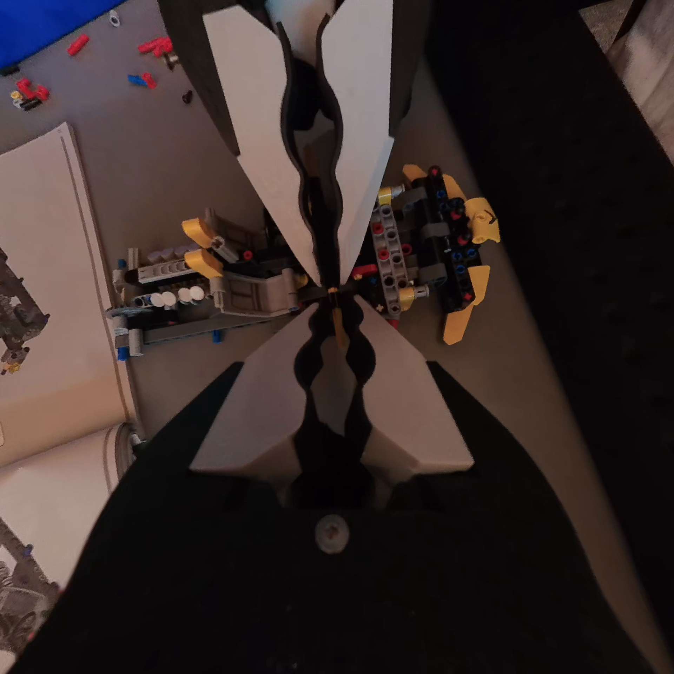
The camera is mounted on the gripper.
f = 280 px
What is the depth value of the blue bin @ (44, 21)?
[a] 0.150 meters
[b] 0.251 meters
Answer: [b]
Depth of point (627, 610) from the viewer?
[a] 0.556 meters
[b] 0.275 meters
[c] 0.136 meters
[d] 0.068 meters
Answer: [c]
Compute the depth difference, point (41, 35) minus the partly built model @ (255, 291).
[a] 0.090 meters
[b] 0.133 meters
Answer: [a]
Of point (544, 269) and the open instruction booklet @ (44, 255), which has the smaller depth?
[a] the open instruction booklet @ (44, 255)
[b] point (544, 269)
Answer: [b]
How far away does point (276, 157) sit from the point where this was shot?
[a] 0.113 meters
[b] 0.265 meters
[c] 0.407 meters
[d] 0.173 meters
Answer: [a]
